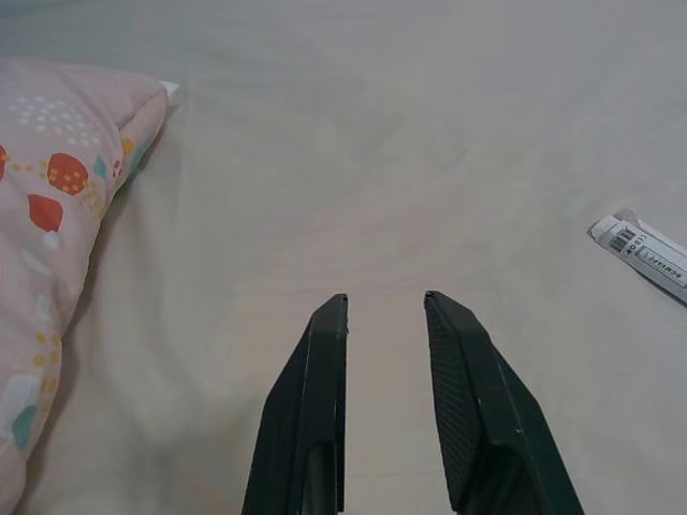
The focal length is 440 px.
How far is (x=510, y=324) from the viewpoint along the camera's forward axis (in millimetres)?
304

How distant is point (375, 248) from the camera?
1.187 feet

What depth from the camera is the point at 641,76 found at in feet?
1.483

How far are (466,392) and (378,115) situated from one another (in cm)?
42.8

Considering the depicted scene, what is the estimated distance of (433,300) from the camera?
0.347 feet

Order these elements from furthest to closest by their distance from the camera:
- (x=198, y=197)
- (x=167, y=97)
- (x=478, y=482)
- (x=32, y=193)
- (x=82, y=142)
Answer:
(x=167, y=97) > (x=198, y=197) > (x=82, y=142) > (x=32, y=193) > (x=478, y=482)

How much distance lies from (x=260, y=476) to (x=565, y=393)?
265 mm

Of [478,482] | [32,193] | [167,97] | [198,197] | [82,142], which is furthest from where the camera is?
[167,97]

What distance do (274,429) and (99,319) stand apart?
1.051ft

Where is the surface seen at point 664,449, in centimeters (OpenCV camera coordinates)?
(18.4, 11.5, 24.9)

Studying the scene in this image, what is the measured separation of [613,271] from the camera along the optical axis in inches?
12.49

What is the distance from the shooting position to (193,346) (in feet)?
1.055

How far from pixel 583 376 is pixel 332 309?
246 millimetres

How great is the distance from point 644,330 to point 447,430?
0.271m

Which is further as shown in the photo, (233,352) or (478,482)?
(233,352)

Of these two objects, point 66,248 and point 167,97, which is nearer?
point 66,248

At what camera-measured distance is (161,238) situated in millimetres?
395

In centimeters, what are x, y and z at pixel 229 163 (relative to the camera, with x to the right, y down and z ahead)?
(-12.1, -9.0, 45.1)

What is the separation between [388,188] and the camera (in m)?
0.402

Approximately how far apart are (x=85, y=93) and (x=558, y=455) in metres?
0.472

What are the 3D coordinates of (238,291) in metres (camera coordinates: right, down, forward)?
(-0.086, 0.033, 0.350)

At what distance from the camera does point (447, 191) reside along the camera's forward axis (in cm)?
38.9

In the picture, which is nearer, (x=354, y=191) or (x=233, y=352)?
(x=233, y=352)
